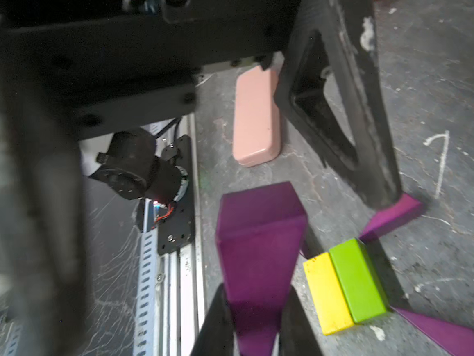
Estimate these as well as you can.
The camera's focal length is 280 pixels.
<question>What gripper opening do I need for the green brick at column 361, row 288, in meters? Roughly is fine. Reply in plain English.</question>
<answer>The span of the green brick at column 361, row 288 from edge to edge is 0.03 meters.</answer>
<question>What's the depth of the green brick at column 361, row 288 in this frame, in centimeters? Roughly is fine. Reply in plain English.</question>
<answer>The z-distance from the camera to the green brick at column 361, row 288 is 24 centimeters.</answer>
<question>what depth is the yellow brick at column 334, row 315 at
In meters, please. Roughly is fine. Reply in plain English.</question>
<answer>From the lens, the yellow brick at column 334, row 315 is about 0.24 meters away.</answer>
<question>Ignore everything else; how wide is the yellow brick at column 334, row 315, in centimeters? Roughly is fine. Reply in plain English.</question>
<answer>From the image, the width of the yellow brick at column 334, row 315 is estimated at 3 centimeters.</answer>
